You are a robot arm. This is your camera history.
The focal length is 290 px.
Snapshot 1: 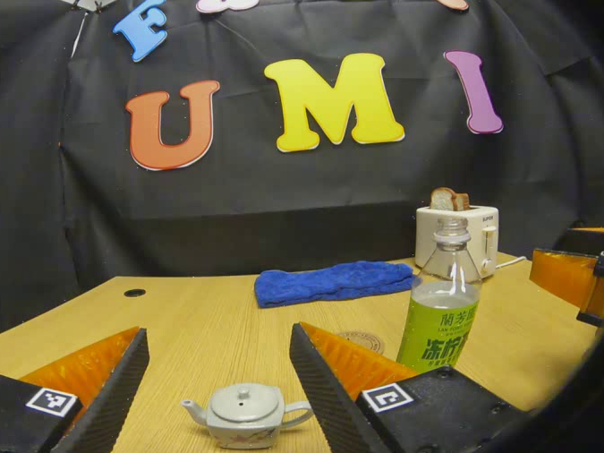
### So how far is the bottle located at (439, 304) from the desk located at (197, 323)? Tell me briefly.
Roughly 38.1 centimeters in a straight line.

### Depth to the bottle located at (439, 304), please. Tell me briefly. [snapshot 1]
18.0 centimeters or so.

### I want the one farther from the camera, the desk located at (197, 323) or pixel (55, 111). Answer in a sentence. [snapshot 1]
My answer is pixel (55, 111).

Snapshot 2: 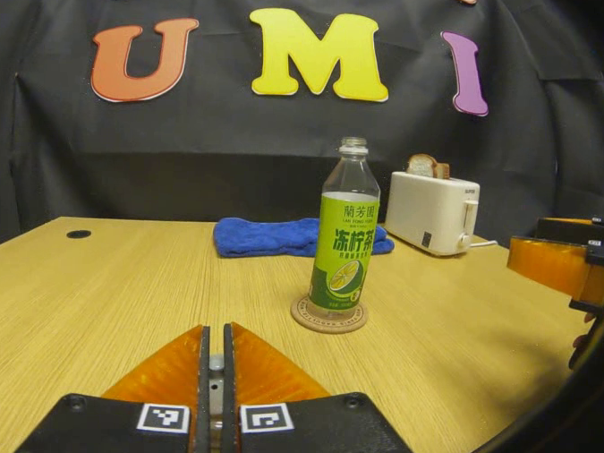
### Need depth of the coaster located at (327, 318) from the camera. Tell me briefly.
Around 29.3 centimeters.

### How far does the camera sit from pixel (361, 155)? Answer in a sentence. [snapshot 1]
The depth is 68.9 centimeters.

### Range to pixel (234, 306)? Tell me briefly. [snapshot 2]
Depth: 30.2 centimeters.

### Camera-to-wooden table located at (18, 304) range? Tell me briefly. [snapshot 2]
Close to 18.9 centimeters.

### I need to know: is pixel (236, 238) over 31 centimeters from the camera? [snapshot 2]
yes

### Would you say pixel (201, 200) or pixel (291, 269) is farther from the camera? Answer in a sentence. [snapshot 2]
Pixel (201, 200) sits farther back.

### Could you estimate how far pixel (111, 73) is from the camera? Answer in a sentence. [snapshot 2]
It's about 52.6 centimeters away.

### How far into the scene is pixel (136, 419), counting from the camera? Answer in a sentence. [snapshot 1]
It's 18.1 centimeters away.

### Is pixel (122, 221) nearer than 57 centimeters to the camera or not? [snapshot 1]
no

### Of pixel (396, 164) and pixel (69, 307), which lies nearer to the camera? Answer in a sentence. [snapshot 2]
Pixel (69, 307) is closer to the camera.

